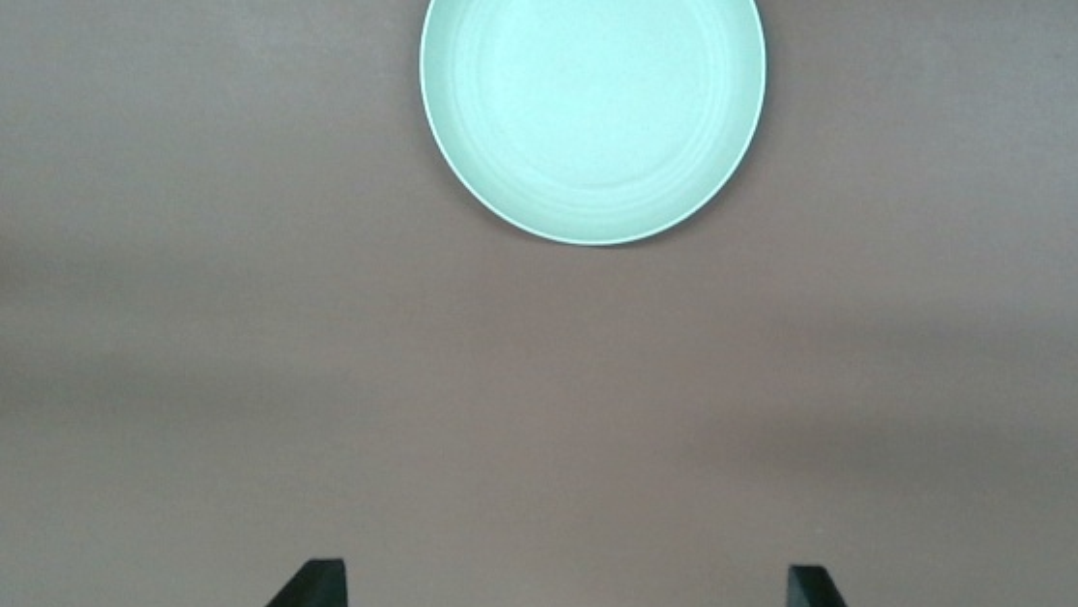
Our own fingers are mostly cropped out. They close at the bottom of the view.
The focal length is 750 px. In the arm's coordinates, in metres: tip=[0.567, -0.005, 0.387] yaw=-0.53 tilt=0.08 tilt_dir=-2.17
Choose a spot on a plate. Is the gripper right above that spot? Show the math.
Plate: pixel (594, 35)
Spot straight below the gripper: (605, 288)
Error right in the picture ~ -0.004 m
Error up in the picture ~ 0.174 m
Picture right, in the arm's axes = (cos(yaw), sin(yaw)) = (cos(-0.53), sin(-0.53)) = (0.863, -0.506)
Picture up, in the arm's axes = (-sin(yaw), cos(yaw)) = (0.506, 0.863)
Move = error right * picture right + error up * picture up = -0.004 * (0.863, -0.506) + 0.174 * (0.506, 0.863) = (0.085, 0.152) m
Goal = tip + move = (0.567, -0.005) + (0.085, 0.152) = (0.652, 0.147) m
Length of the move = sqrt(0.085**2 + 0.152**2) = 0.174 m
Lined up (within 0.02 m)? 0.174 >= 0.02, so no
